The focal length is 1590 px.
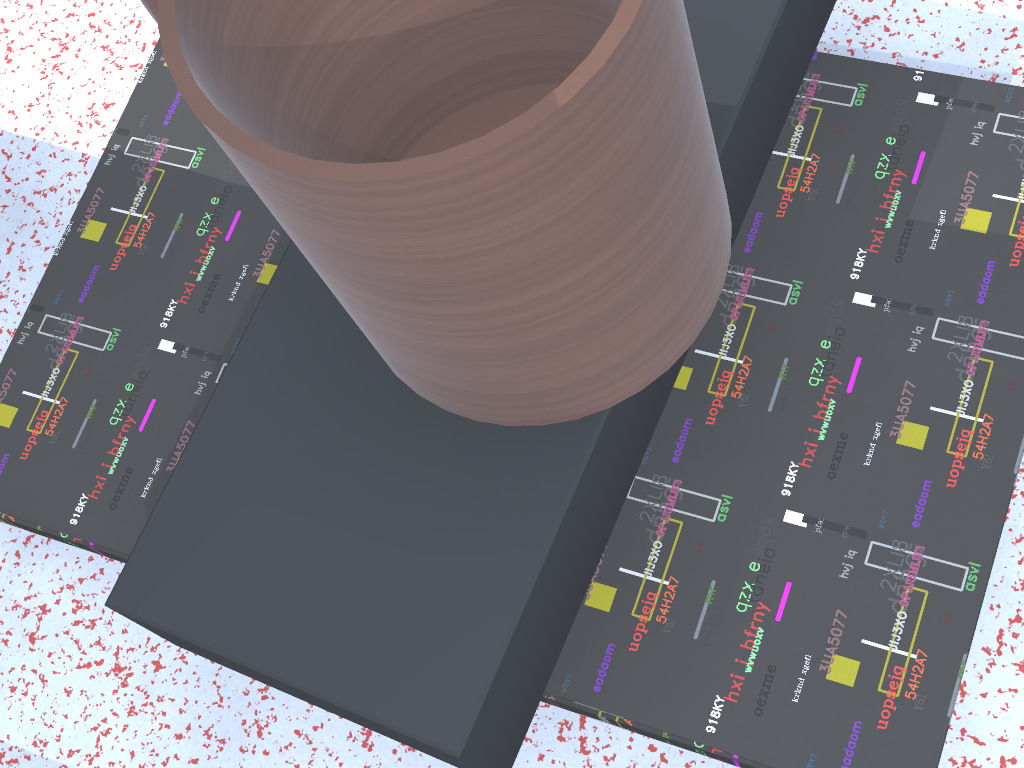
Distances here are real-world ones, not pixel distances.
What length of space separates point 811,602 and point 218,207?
18.2 cm

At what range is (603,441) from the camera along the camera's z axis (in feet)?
1.067

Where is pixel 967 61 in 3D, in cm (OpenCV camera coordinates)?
(11.1, -7.8, 38.7)

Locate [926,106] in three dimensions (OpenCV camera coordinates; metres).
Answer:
(0.097, -0.065, 0.374)

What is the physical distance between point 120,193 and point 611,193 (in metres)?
0.201

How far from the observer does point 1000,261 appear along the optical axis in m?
0.355

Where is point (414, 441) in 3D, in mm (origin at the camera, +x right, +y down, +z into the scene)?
(-20, 12, 329)

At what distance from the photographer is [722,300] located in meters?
0.367

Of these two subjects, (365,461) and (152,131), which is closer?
(365,461)

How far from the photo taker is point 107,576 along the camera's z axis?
1.271 ft

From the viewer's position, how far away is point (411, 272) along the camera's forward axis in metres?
0.262

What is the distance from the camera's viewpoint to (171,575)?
0.331 m

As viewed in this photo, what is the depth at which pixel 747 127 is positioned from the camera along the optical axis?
352 mm

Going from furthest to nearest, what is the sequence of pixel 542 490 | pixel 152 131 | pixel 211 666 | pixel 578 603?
1. pixel 152 131
2. pixel 211 666
3. pixel 578 603
4. pixel 542 490

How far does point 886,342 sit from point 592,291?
0.102m

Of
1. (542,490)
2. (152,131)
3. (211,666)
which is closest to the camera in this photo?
(542,490)

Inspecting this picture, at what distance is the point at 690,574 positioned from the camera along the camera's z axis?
1.129 ft

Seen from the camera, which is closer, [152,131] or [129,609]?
[129,609]

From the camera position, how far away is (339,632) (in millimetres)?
317

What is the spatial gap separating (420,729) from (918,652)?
104mm

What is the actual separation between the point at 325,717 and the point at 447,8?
159 mm

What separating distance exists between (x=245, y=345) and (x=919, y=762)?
0.543 feet
